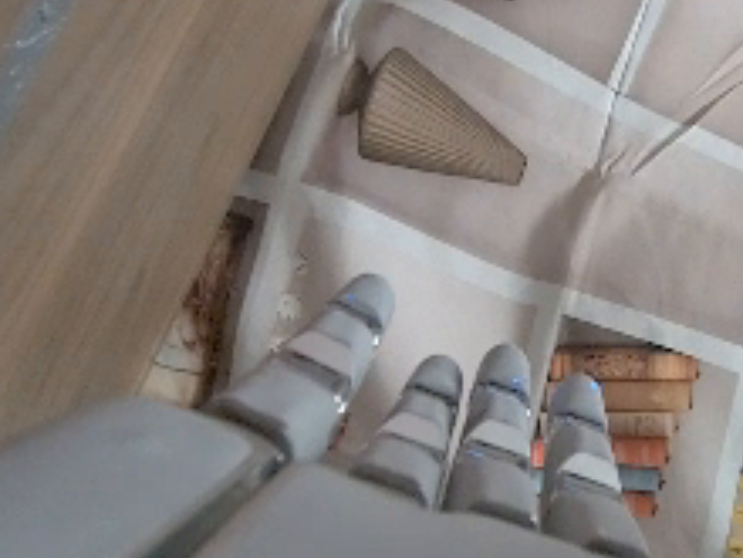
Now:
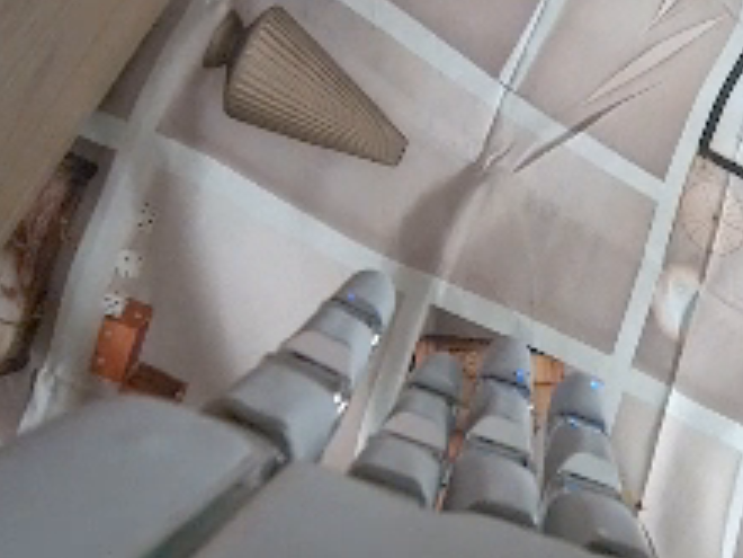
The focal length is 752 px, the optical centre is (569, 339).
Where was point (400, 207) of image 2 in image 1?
[525, 224]
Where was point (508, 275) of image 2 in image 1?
[635, 278]
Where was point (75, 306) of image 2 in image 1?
[245, 351]
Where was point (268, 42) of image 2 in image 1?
[392, 82]
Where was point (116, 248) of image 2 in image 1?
[276, 294]
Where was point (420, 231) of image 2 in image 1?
[546, 245]
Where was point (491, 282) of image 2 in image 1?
[619, 286]
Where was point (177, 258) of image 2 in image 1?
[328, 297]
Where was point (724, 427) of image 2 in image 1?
out of view
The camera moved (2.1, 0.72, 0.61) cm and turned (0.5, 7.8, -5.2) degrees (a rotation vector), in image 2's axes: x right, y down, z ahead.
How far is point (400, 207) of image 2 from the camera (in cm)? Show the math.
In image 1: (525, 224)
Lens distortion: small, but non-square pixels can throw off triangulation
Estimated depth: about 54.1 cm
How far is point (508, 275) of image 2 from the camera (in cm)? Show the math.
In image 1: (635, 278)
Lens distortion: small
Without the rotation = (635, 278) rotated by (-0.5, -7.8, 5.2) degrees = (537, 286)
Parallax in x = 537 - 508 = 29 px
Pixels from centre = 537 - 569 = -32 px
Depth = (focal length * move right - pixels from centre * move ahead) / parallax = (752 * 2.1 - (-32) * 0.61) / 29 = (1579.2 - (-19.52)) / 29 = 1598.72 / 29 = 55.1 cm
